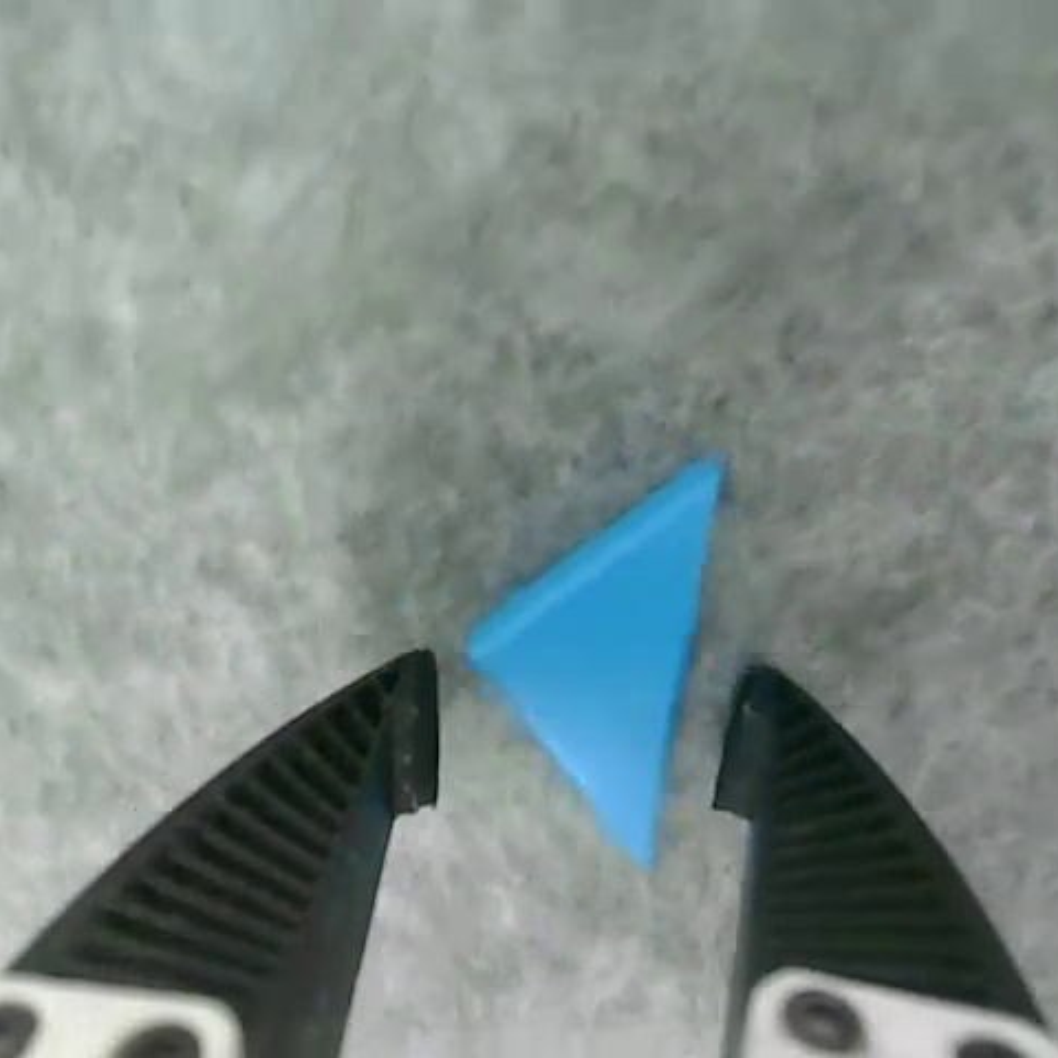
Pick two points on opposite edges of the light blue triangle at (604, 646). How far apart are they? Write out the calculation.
Physical size ≈ 2.4 cm
Opposite edges: (478, 622), (690, 663)
Size in the image = √((690 − 478)² + (663 − 622)²) = 216 px
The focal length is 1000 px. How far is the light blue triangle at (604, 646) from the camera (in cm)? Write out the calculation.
Depth = focal length × physical size ÷ size in the image = 1000 × 2.4 ÷ 216 = 11.1 cm
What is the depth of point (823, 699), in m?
0.116
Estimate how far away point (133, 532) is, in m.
0.116
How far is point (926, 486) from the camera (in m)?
0.107
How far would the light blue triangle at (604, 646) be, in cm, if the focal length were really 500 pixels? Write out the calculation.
Depth = focal length × physical size ÷ size in the image = 500 × 2.4 ÷ 216 = 5.6 cm
